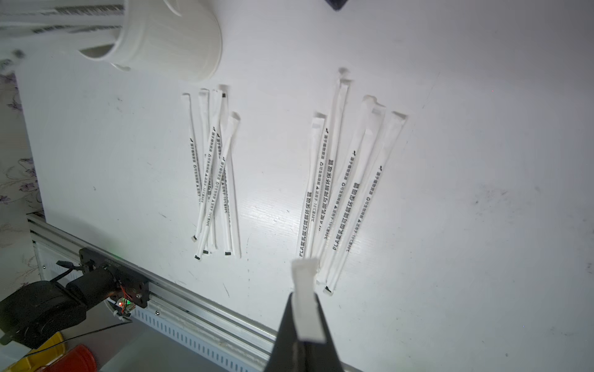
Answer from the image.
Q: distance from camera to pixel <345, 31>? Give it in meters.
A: Around 0.223 m.
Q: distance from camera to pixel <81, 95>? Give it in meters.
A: Around 0.373 m.
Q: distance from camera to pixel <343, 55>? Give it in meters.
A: Around 0.228 m.
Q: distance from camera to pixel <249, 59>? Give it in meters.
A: Around 0.262 m.
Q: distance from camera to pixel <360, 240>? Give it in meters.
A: Around 0.268 m.
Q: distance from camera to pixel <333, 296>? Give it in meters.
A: Around 0.299 m.
